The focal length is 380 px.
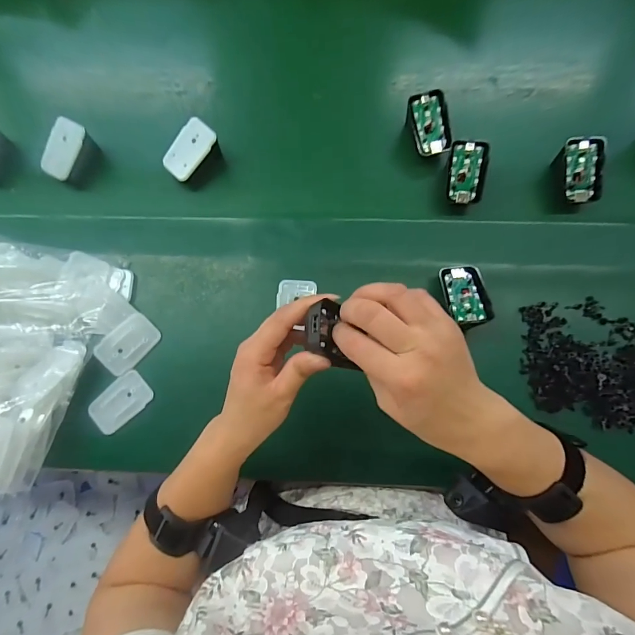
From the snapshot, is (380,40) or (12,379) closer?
(12,379)

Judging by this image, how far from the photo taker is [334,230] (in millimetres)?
461

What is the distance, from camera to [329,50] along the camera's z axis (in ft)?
2.20

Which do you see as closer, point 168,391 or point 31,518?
point 168,391

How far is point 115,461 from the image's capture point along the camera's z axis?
1.340 feet

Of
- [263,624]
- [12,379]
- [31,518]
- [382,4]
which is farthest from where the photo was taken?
[382,4]

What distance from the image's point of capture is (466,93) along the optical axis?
500 mm

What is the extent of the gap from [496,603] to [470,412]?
108 mm

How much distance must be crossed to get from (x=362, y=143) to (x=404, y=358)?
64.9 cm

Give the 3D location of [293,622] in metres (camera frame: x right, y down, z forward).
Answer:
(-0.014, 0.179, 0.216)

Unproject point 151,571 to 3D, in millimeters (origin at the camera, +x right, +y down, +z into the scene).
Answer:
(-141, 216, 309)

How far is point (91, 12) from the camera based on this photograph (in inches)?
21.80

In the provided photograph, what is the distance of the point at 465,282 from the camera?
424 mm

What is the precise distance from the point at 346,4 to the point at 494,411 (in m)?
0.69

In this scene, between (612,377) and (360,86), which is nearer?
(612,377)

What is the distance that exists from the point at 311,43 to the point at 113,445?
68.6 centimetres

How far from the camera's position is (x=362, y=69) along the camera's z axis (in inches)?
27.75

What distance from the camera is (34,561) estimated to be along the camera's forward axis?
55.6 centimetres

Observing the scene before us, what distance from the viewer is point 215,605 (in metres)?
0.23

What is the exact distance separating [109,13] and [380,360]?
66.4cm

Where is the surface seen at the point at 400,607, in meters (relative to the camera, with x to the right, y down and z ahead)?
(0.050, 0.177, 0.228)

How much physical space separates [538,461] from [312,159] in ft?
2.14

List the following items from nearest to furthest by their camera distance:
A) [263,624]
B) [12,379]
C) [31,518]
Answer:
[263,624] < [12,379] < [31,518]
